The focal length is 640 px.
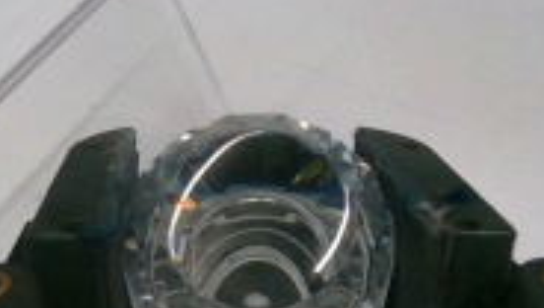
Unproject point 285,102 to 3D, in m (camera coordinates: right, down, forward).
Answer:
(0.005, -0.023, 0.298)

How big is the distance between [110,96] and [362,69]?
118 mm

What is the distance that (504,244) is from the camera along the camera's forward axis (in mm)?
81

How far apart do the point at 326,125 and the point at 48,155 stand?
0.402ft

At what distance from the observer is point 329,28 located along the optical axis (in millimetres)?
329

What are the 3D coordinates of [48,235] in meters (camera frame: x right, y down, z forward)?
(-0.028, 0.010, 0.077)

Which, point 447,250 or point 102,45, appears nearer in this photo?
point 447,250

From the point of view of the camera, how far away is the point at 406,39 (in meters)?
0.32

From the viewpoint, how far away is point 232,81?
307mm

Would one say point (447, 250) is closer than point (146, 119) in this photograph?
Yes

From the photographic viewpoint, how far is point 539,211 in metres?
0.26

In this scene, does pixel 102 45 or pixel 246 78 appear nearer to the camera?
pixel 102 45

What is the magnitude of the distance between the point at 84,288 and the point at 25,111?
0.23 m

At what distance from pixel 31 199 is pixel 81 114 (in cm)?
4.9

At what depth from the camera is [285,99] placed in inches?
11.80

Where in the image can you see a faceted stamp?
(258, 250)

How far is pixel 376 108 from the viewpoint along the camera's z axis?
0.975 feet

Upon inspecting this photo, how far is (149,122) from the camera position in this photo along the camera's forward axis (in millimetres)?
289
